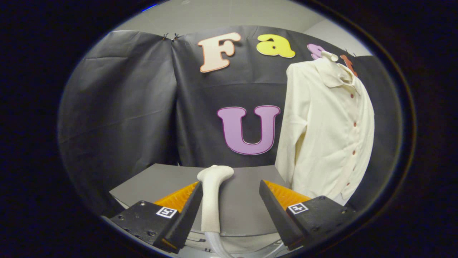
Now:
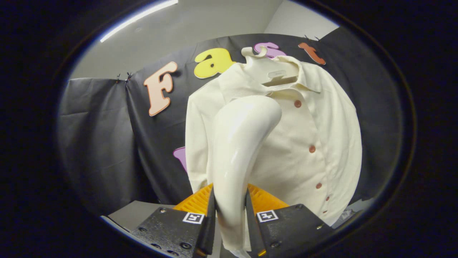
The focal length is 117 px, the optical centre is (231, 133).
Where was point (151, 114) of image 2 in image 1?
[202, 70]
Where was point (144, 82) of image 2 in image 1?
[199, 43]
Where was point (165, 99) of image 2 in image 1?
[224, 61]
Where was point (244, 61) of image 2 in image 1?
[299, 53]
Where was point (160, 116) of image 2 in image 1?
[214, 74]
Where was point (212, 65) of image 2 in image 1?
[273, 47]
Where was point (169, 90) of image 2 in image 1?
[229, 54]
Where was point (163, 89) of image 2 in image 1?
[222, 51]
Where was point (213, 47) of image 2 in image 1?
[274, 34]
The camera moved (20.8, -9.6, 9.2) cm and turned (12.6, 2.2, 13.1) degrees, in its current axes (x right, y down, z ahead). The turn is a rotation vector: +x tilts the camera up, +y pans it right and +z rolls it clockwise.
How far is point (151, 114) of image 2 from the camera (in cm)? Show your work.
Same point in image 1: (202, 70)
Lens distortion: too large to triangulate
Depth ≈ 55.5 cm
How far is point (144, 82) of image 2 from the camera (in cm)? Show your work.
Same point in image 1: (199, 43)
Lens distortion: too large to triangulate
Depth ≈ 54.8 cm
